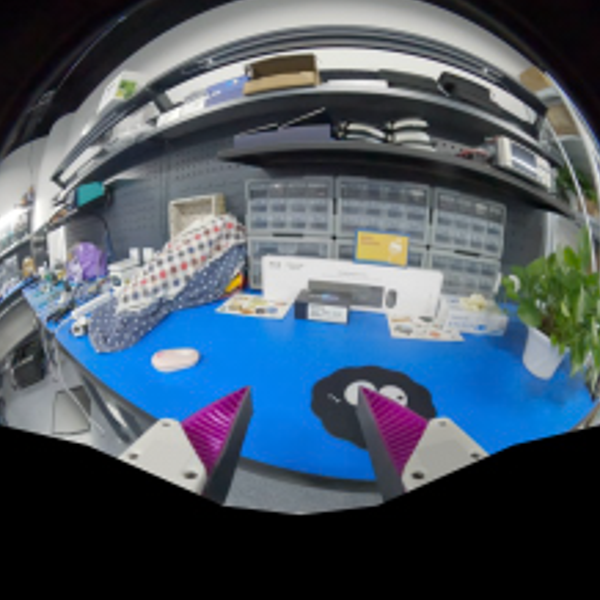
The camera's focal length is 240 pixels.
(1) Tell me how far into the scene the blue table at (268, 361) sits, measured from the camera. A rough figure will do. Write numbers in words.
Solution: forty-seven centimetres
(2) What's the front-to-back distance from the small white mouse at (174, 359) to the spot at pixel (155, 232), relative to the camera? A rough figure will do. Write numbers in words.
Solution: sixty-six centimetres
(3) Give the depth of the yellow-labelled box at (383, 251) relative to the camera. A rough figure will do. Write numbers in words.
Solution: sixty-two centimetres
(4) How far does the blue table at (268, 361) sit from the small white mouse at (174, 359)? A rough figure will do. Write numbers in words.
Solution: nineteen centimetres
